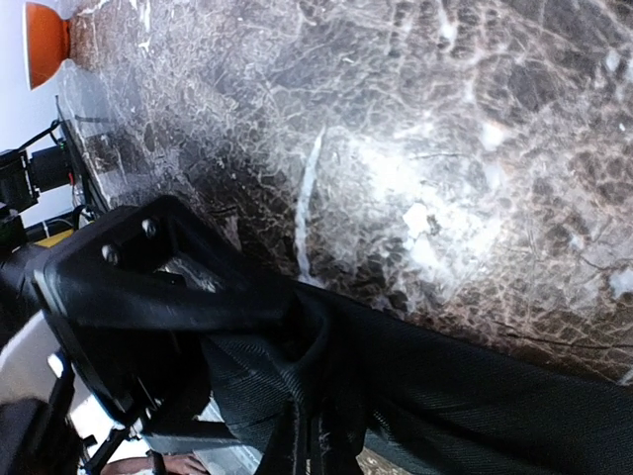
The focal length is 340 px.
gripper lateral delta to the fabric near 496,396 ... 0.04 m to the right.
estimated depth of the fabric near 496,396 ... 0.06 m.
